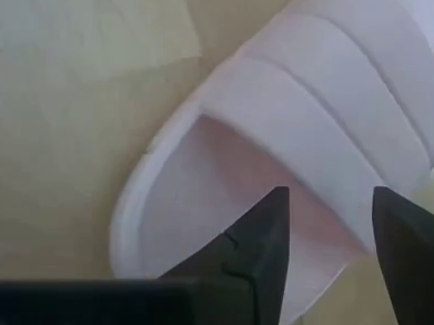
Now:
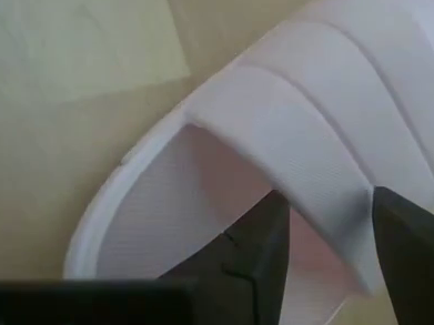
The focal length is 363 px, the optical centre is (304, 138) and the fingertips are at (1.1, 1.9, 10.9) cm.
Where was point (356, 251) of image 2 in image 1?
[355, 217]
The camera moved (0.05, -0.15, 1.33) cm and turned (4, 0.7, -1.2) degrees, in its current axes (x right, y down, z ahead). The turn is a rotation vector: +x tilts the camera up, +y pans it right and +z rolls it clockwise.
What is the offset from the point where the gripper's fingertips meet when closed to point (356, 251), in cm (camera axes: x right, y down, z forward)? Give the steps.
Same point in image 1: (355, 217)
Lens distortion: small
Corrected for the turn = (355, 217) rotated by (-4, -0.7, 1.2) degrees = (349, 245)
Shift in x = 349 - 356 = -7 px, too small to triangulate
Depth ≈ 11.0 cm
Right of the camera = (x - centre x) · depth / focal length = (356 - 304) · 11.0 / 363 = 1.6 cm
Down from the camera = (y - centre y) · depth / focal length = (251 - 138) · 11.0 / 363 = 3.4 cm
From the fingertips = (right, down, depth) - fingertips = (1.6, 3.4, 11.0) - (1.1, 1.9, 10.9) = (0.5, 1.5, 0.1) cm
Between the fingers? maybe
